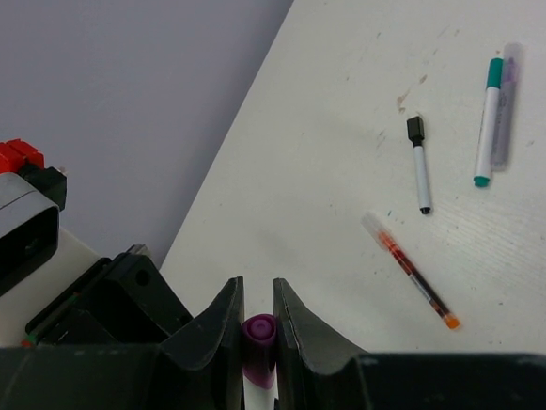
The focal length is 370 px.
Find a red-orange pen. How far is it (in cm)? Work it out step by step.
Position in the image: (370, 222)
Edges: (364, 216), (457, 327)
Span in the image = sqrt((457 - 364)^2 + (327 - 216)^2) = 145 px
Actual span: about 14.4 cm
Depth = focal length * actual span / span in the image = 370 * 14.4 / 145 = 36.7 cm
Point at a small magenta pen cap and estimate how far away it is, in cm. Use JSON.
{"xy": [259, 329], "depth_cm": 10.7}
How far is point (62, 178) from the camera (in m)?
0.147
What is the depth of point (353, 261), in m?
0.404
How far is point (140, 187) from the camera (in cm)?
65.4
